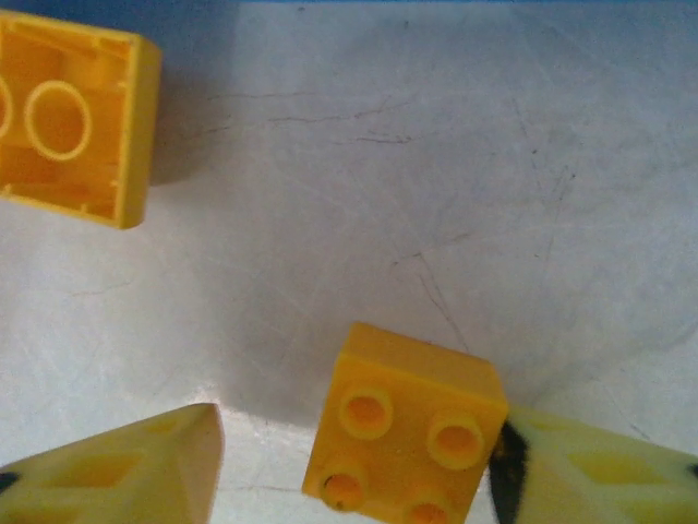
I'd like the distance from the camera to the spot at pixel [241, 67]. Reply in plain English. It's 8.8 centimeters away.
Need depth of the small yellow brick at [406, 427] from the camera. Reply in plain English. Approximately 7.7 centimeters.
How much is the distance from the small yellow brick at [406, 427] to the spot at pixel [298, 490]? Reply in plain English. They're about 4.6 centimeters apart.
